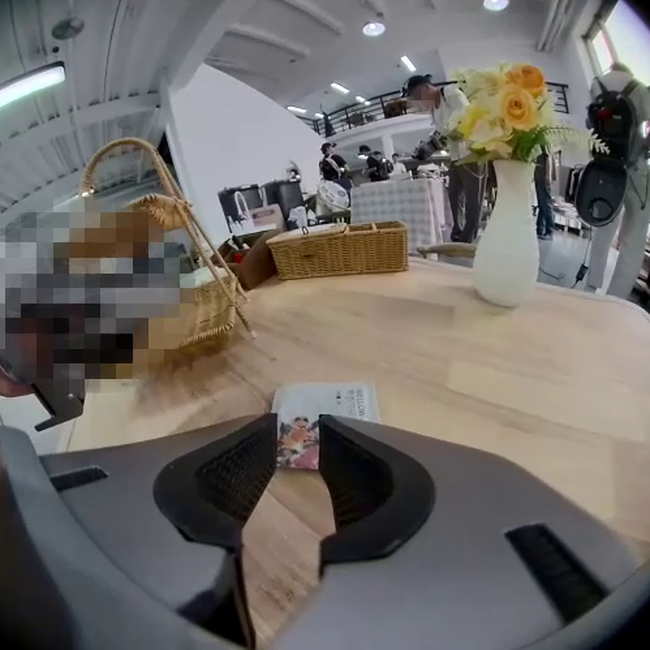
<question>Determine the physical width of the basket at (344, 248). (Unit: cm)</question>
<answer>10.8 centimetres</answer>
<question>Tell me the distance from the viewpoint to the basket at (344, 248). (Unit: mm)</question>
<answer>398 millimetres</answer>
